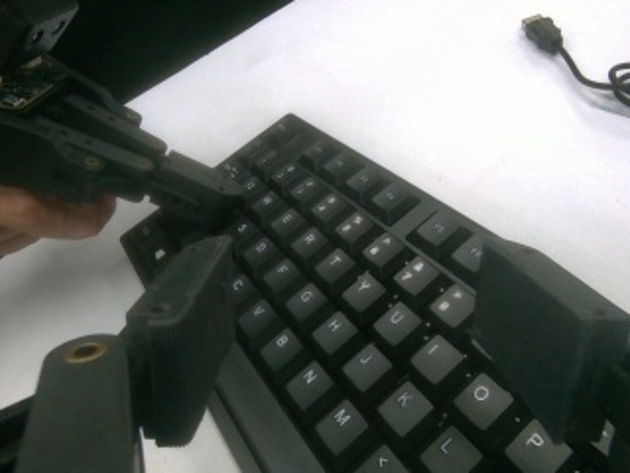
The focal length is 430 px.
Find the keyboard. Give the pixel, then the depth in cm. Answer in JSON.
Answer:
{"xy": [343, 296], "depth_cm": 16.8}

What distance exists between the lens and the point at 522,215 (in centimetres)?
19.4

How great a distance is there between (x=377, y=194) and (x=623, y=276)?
10.4 centimetres

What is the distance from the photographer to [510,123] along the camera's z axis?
0.769 ft

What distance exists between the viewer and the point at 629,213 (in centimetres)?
18.0

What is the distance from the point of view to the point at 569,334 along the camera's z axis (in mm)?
71

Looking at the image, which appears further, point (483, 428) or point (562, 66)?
point (562, 66)

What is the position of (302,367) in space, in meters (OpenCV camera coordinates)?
(-0.005, 0.048, 0.156)

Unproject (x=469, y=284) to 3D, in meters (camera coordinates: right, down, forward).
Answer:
(0.058, 0.018, 0.159)

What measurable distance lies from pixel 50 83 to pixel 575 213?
24.2cm

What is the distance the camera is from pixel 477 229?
17.2 cm

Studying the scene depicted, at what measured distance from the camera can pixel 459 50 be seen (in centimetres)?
29.4

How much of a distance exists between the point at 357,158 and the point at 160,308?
0.164m

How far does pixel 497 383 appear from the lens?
0.133 m

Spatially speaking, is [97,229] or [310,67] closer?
[97,229]

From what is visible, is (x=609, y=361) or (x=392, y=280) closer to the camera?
(x=609, y=361)

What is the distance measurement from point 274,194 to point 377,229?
2.39 inches

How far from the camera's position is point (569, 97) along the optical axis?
235 millimetres
